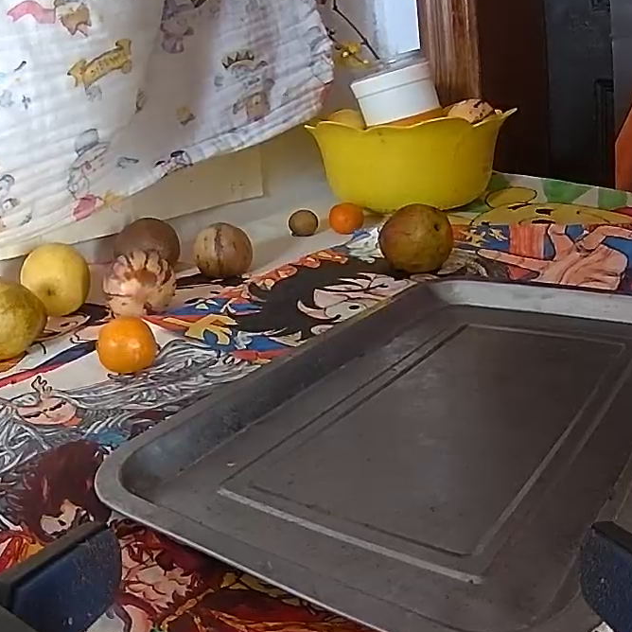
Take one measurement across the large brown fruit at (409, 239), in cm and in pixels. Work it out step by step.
Actual size ~ 5.6 cm
Opposite edges: (379, 239), (453, 239)
Size in the image = 453 - 379 = 74 px
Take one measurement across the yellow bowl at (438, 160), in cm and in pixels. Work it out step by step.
Actual size ~ 17.1 cm
Opposite edges: (324, 168), (492, 158)
Size in the image = sqrt((492 - 324)**2 + (168 - 158)**2) = 168 px
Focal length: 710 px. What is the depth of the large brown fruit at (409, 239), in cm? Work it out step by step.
Depth = focal length * actual size / size in the image = 710 * 5.6 / 74 = 53.7 cm
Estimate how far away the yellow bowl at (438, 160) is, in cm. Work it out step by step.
Depth = focal length * actual size / size in the image = 710 * 17.1 / 168 = 72.3 cm
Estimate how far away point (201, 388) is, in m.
0.38
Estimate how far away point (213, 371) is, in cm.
39.9
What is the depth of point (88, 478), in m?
0.28
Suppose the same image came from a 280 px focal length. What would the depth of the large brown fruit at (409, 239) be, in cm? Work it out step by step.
Depth = focal length * actual size / size in the image = 280 * 5.6 / 74 = 21.2 cm
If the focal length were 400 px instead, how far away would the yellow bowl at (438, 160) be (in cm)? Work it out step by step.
Depth = focal length * actual size / size in the image = 400 * 17.1 / 168 = 40.7 cm
